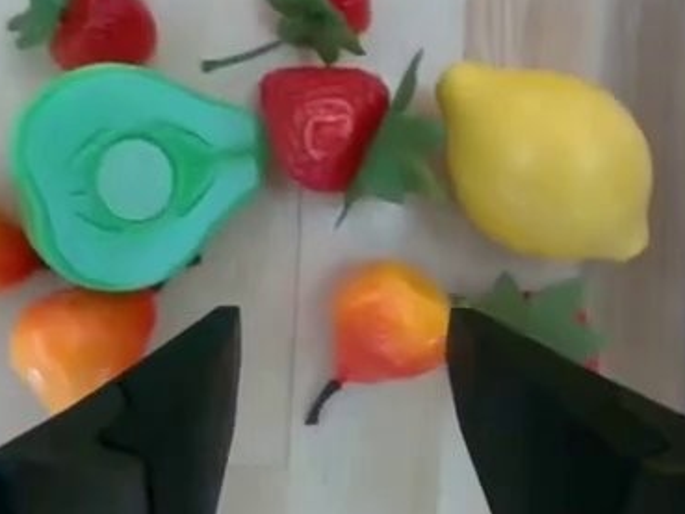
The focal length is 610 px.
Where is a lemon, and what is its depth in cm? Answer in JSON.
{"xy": [550, 151], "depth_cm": 13.8}
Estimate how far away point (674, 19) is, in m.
0.178
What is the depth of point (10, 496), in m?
0.036
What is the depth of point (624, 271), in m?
0.177
